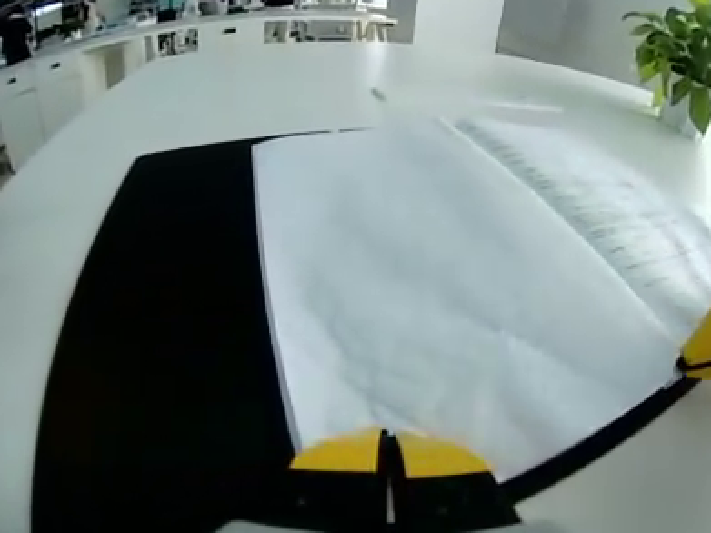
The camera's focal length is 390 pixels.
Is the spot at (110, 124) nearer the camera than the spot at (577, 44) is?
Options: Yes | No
Yes
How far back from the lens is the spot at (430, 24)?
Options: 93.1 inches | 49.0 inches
93.1 inches
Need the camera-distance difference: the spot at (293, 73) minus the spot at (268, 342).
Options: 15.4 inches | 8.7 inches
15.4 inches
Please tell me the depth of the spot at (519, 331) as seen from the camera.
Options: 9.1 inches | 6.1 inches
6.1 inches
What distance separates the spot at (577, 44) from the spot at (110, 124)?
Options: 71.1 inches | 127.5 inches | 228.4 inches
127.5 inches
